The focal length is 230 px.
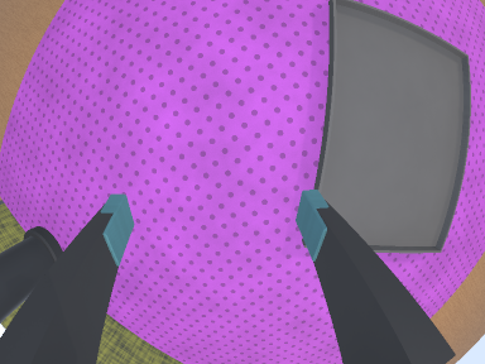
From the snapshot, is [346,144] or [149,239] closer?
[346,144]

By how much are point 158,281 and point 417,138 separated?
1.096 feet

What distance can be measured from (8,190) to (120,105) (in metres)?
0.279

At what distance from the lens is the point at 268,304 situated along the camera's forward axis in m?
0.243

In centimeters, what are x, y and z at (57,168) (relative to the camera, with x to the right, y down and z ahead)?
(-23.1, -1.5, 22.1)

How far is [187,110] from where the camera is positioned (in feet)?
0.662

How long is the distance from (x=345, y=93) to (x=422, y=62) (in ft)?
0.379

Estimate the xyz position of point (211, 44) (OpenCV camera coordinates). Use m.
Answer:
(-0.026, -0.129, 0.187)

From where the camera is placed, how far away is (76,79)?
7.72 inches

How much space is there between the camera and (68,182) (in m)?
0.224

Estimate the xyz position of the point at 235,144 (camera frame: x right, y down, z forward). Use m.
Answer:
(-0.006, -0.034, 0.207)

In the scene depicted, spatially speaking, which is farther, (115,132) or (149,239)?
(149,239)

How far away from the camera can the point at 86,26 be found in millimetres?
182

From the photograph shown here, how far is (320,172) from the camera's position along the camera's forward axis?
0.199m

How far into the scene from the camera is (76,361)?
0.132 feet

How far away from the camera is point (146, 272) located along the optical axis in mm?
243

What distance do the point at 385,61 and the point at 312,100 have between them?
96 mm

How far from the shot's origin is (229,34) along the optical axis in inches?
7.26

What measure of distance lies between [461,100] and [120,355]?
0.622m

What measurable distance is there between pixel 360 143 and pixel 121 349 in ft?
1.524
